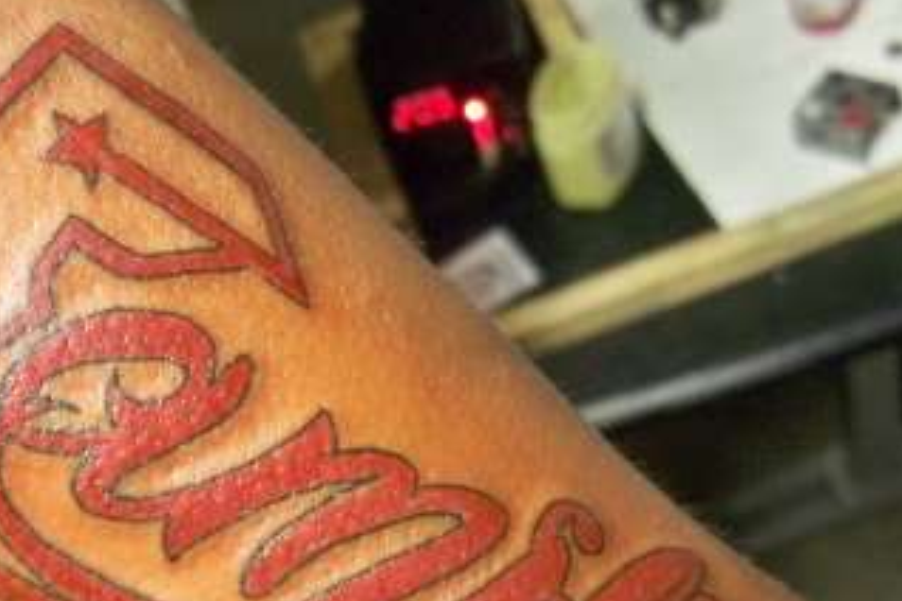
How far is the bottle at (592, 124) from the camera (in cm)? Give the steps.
Edges: (559, 41), (614, 205)
Actual span ≈ 8.9 cm
Apparent span = sqrt((614 - 559)^2 + (205 - 41)^2) = 173 px
Focal length ≈ 1820 px
Distance = focal length * actual span / apparent span = 1820 * 8.9 / 173 = 93.6 cm
